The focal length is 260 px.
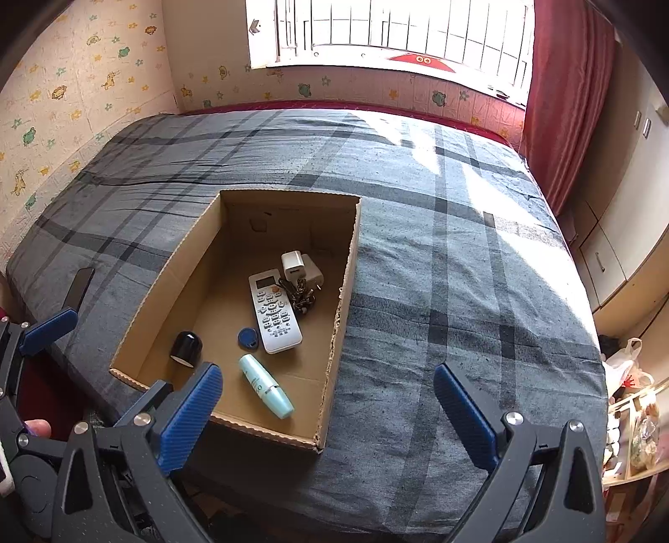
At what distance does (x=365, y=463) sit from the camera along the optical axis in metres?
0.231

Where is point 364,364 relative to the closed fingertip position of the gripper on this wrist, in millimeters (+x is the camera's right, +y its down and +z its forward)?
(41, 54, 174)

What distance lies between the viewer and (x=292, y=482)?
219mm

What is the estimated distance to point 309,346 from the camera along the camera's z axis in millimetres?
319

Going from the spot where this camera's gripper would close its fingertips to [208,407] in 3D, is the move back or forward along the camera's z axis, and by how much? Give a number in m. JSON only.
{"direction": "back", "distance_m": 0.035}

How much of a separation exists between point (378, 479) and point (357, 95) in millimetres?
1464

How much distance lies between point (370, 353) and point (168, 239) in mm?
453

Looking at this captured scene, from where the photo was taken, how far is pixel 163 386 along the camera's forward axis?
0.108m

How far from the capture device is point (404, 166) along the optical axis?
1.932ft

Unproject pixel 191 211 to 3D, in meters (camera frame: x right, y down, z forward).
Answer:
(-0.314, -0.179, 0.507)

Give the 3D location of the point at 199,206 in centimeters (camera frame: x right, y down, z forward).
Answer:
(-30.0, -19.1, 51.5)

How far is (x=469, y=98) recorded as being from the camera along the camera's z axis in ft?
2.810

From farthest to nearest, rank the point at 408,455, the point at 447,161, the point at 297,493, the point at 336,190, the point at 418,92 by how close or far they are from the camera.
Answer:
the point at 418,92 > the point at 447,161 > the point at 336,190 > the point at 408,455 > the point at 297,493

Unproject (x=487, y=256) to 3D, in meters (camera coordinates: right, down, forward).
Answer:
(0.289, -0.061, 0.405)

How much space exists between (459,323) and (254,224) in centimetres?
34.3

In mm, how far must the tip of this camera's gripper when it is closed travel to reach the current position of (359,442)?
180

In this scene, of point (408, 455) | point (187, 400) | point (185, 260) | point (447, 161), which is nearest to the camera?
point (187, 400)

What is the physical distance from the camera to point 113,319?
0.335 meters

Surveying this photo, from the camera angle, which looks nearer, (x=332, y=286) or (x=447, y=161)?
(x=332, y=286)

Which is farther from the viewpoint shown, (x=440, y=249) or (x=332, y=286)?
(x=440, y=249)

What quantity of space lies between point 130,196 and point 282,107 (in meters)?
0.863

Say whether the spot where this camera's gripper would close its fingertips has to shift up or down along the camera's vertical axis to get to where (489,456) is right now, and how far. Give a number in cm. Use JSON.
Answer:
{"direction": "down", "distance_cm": 1.8}

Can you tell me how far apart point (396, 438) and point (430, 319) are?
167 millimetres

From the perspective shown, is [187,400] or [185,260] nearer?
[187,400]

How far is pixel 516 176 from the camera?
0.584 metres

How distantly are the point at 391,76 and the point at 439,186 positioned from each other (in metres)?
0.879

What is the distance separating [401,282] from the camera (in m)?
0.375
